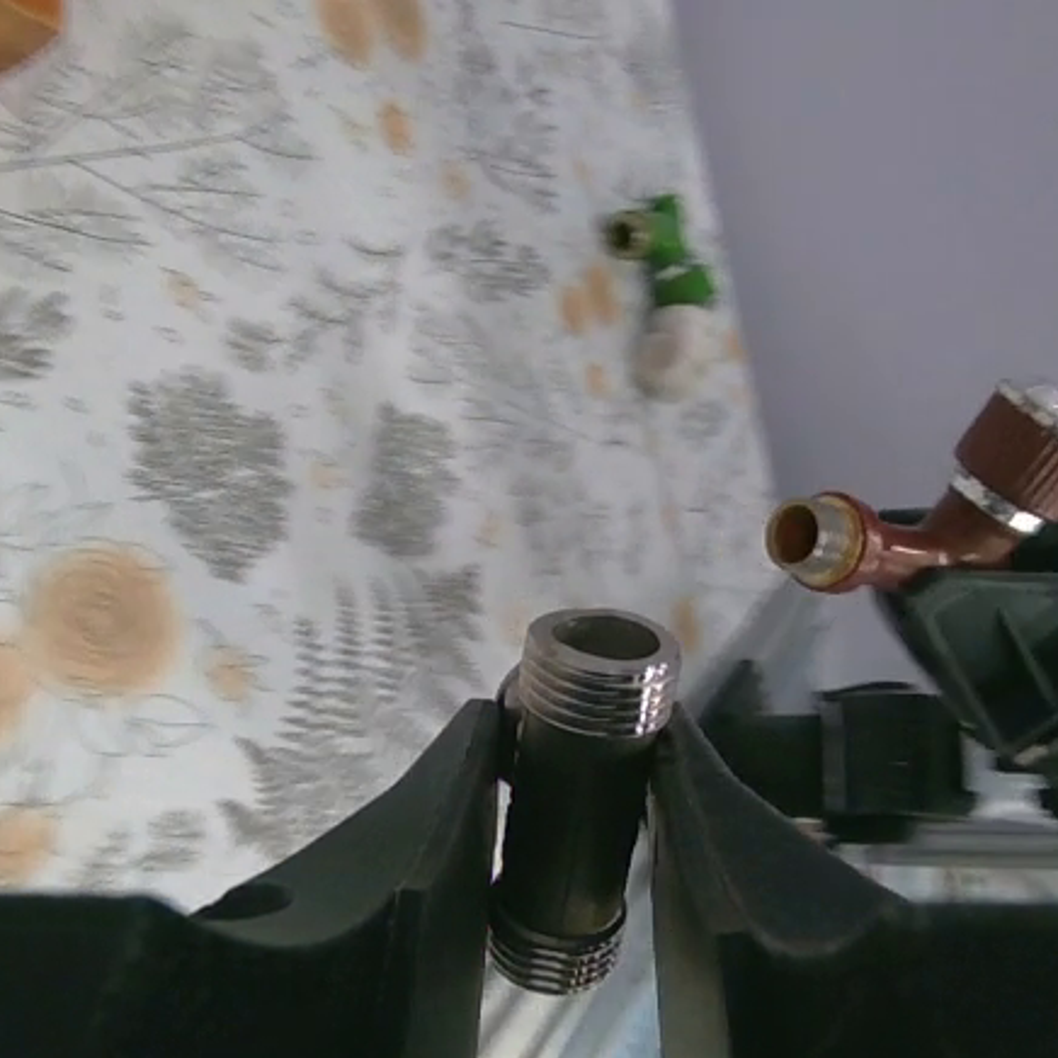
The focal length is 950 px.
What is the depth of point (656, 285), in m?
0.59
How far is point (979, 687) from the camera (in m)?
0.30
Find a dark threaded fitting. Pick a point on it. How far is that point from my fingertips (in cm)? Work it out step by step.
Where the fingertips would meet: at (568, 712), depth ≈ 14.9 cm
Dark threaded fitting: at (583, 838), depth ≈ 12.1 cm
Ahead = object depth - fingertip depth = 12.1 - 14.9 = -2.8 cm
Right of the fingertips ≈ 0.3 cm
Down from the fingertips ≈ 1.3 cm
Total distance = √(ahead² + right² + down²) = √((-2.8)² + 0.3² + 1.3²) = 3.1 cm
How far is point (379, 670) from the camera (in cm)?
33.3
